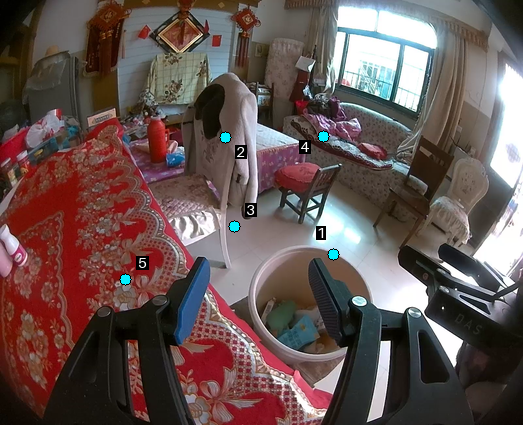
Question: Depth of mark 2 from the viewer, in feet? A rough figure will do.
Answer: 2 ft

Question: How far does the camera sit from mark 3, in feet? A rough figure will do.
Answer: 5 ft

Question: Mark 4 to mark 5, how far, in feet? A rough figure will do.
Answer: 8 ft

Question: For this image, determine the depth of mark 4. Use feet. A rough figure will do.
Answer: 7 ft

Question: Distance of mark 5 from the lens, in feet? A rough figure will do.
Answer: 1 ft

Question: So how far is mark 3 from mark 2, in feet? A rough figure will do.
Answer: 3 ft

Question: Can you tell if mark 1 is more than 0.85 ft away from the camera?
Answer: yep

